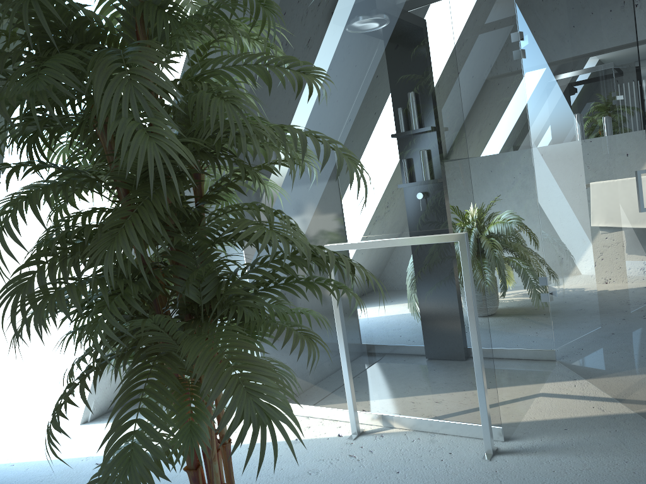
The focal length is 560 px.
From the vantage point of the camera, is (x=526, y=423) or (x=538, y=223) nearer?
(x=526, y=423)

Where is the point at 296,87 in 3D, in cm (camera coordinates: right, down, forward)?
(-12, -70, 253)

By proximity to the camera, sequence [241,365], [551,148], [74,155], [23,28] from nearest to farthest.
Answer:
[241,365] < [23,28] < [74,155] < [551,148]

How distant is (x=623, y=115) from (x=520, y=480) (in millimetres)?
1379

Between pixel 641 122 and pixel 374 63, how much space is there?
1.02 meters

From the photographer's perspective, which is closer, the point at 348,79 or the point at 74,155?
the point at 74,155

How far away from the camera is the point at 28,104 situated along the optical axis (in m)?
1.11

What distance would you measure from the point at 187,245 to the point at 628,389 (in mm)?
1992

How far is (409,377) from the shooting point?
2429 mm

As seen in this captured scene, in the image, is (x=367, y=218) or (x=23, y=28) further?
(x=367, y=218)

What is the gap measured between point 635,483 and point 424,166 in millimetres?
1320

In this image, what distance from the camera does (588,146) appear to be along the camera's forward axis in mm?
2374

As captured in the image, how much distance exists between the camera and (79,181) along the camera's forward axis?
123cm

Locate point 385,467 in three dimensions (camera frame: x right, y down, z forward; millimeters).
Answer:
(243, 874, 2161)

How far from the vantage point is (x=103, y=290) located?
3.68 ft

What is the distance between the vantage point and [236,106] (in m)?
1.05

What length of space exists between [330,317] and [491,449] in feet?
2.92

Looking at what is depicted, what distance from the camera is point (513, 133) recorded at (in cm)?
301

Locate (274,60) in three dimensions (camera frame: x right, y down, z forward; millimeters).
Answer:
(-124, -462, 1422)

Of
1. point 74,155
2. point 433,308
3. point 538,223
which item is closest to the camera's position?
point 74,155

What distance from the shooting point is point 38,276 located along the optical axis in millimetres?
1096

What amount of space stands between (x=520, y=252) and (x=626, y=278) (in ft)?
2.83

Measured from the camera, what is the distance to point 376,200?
7.84ft
